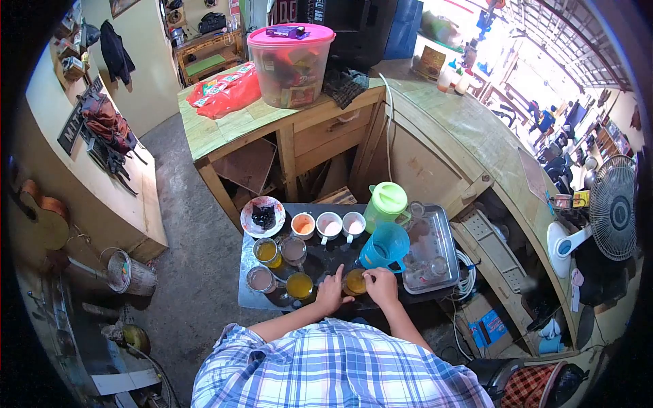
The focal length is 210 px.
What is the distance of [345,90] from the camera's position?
713 millimetres

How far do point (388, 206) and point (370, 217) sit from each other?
103mm

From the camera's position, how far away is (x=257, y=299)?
2.029 feet

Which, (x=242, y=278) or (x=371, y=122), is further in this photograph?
(x=371, y=122)

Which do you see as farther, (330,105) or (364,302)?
(330,105)

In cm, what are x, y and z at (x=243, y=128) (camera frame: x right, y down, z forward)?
(-26.3, -21.1, 57.0)

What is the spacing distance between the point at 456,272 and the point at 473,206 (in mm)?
304

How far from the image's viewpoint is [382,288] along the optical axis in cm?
46.9

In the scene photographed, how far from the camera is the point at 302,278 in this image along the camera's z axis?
0.654 meters

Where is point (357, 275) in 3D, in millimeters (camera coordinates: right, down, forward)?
(85, 245, 637)

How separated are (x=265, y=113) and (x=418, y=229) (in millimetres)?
713

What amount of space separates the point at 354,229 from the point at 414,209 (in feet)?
0.743

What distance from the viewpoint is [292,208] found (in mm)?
780

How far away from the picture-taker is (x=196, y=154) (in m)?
0.503

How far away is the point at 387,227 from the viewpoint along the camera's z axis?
0.583 m

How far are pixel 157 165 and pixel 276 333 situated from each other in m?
2.447

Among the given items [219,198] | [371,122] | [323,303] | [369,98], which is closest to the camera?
[323,303]

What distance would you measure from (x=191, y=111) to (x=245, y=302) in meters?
0.722

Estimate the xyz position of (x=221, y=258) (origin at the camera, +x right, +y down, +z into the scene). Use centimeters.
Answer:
(-82.2, 44.7, 138.4)

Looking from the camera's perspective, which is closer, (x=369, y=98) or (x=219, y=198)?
(x=219, y=198)

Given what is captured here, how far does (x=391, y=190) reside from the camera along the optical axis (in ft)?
2.024

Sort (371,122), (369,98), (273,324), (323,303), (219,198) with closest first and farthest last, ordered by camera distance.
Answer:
(273,324), (323,303), (219,198), (369,98), (371,122)

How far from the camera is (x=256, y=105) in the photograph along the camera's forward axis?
63.2 cm
